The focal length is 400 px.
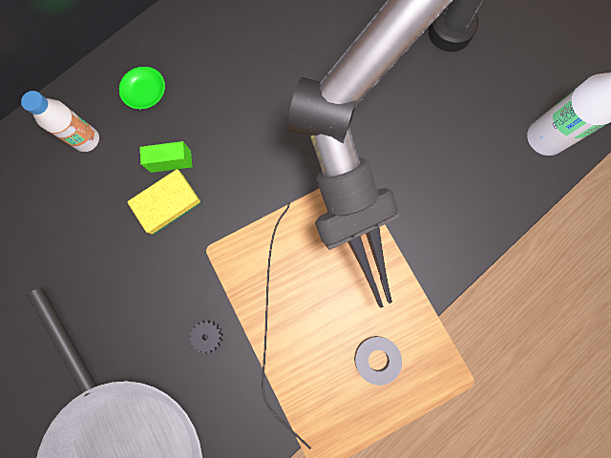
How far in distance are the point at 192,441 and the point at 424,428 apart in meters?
0.88

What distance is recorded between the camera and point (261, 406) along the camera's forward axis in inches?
24.52

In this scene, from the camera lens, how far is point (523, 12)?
734mm

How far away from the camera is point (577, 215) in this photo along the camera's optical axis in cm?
134.6

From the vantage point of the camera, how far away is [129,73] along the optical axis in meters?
0.71

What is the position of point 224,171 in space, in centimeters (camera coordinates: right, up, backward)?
(-13.8, 9.9, -69.1)

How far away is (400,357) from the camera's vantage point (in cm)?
61.4

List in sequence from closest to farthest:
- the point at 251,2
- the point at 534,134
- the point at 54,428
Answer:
the point at 54,428 < the point at 534,134 < the point at 251,2

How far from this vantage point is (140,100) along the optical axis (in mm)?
713

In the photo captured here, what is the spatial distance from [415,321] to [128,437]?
479 millimetres

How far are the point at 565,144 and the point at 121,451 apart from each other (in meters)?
0.84

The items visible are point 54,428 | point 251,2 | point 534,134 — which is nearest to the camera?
point 54,428

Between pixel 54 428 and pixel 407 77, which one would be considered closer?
pixel 54 428

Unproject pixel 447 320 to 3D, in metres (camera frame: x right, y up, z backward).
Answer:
(0.455, -0.293, -1.294)

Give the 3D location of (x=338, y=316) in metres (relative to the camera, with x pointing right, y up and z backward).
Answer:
(0.053, -0.140, -0.645)

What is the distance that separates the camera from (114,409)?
2.042ft

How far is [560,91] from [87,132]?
815 millimetres

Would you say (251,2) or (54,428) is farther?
(251,2)

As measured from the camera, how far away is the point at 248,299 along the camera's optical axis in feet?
2.14

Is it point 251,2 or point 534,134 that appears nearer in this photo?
point 534,134

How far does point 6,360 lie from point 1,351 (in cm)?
1.6

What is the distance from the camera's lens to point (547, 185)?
67.6 centimetres

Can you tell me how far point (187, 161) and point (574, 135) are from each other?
0.60m
